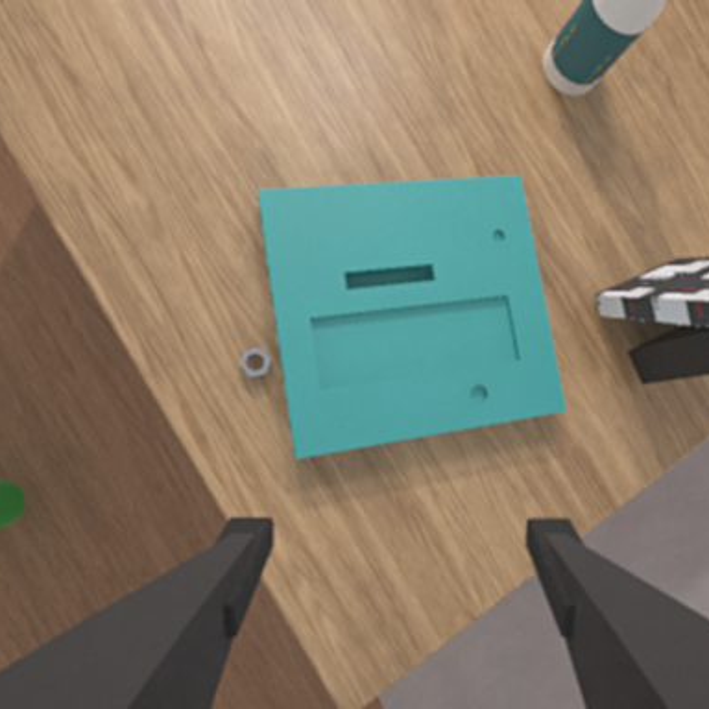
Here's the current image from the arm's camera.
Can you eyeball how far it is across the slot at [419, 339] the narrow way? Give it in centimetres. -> 5.1 centimeters
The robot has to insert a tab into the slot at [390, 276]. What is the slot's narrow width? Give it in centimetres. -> 1.3 centimeters
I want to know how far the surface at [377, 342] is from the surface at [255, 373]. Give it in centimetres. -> 8.9 centimeters
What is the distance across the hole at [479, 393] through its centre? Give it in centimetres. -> 1.3 centimeters
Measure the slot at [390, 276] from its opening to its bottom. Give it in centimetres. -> 1.8 centimeters
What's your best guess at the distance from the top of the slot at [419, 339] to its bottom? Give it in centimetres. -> 0.5 centimeters
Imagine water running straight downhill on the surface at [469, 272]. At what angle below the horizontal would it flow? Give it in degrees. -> 0°
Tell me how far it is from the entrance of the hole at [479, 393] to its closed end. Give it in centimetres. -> 0.5 centimeters
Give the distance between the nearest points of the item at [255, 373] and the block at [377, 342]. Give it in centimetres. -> 0.7 centimeters
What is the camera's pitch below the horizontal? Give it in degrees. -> 78°
